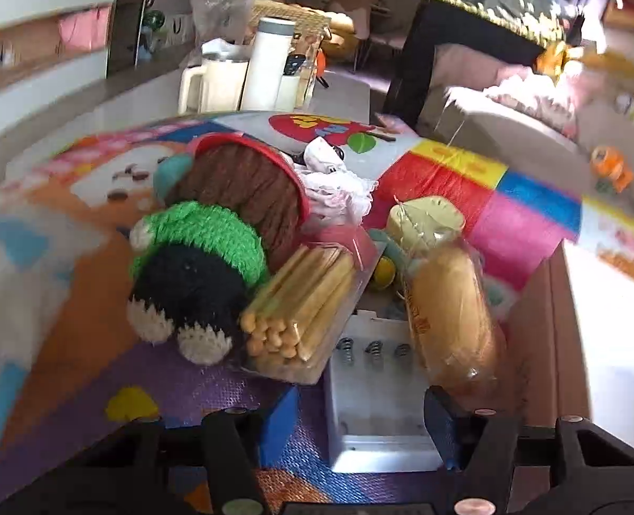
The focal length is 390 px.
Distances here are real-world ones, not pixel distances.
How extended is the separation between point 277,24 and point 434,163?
40.6 centimetres

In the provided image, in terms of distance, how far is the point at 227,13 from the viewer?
0.80 metres

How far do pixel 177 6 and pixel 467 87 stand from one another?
2623 mm

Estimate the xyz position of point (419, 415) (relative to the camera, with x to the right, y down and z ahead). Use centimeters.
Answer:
(4.4, 6.9, 15.8)

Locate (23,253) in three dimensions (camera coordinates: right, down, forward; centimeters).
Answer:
(-18.2, -0.8, 19.4)

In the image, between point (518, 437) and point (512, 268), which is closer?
point (518, 437)

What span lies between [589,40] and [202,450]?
2697 millimetres

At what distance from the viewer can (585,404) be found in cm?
10.9

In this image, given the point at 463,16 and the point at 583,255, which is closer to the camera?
the point at 583,255

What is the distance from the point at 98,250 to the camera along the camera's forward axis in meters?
0.21

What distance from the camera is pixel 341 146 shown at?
0.40 m

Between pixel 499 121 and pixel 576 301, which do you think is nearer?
pixel 576 301

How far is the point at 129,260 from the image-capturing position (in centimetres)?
21.1

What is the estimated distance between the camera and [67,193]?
253 millimetres

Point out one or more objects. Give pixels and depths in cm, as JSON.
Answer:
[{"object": "white flask", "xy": [268, 64], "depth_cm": 62.9}, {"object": "wrapped bread roll", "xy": [450, 314], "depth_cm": 15.9}, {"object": "white battery charger", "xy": [379, 408], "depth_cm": 15.8}, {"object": "brown-haired doll", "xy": [252, 192], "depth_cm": 19.8}, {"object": "open cardboard box", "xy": [553, 324], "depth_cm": 16.7}]

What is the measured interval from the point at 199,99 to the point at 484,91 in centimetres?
148.2

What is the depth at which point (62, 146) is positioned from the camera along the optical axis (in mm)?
538

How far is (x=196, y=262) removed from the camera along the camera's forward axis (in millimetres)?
169
